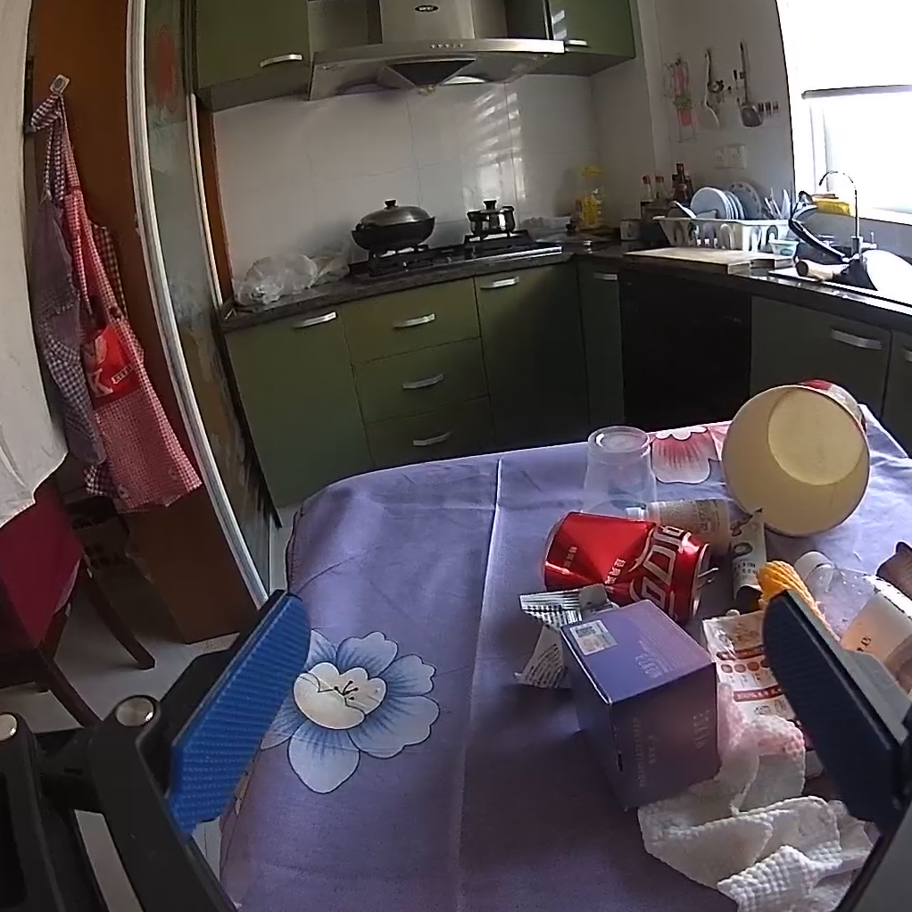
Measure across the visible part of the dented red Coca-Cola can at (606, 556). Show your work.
Actual size ≈ 11.1 cm
Edge pixels: (548, 542), (704, 581)
Size in pixels = √((704 - 548)² + (581 - 542)²) = 161 px
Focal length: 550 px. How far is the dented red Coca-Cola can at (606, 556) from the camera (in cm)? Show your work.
Distance from the camera = focal length · actual size / size in pixels = 550 · 11.1 / 161 = 37.9 cm
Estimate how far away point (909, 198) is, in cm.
123.5
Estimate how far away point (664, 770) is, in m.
0.224
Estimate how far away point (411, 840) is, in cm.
23.2
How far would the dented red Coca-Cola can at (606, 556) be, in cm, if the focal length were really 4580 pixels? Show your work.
Distance from the camera = focal length · actual size / size in pixels = 4580 · 11.1 / 161 = 315.8 cm
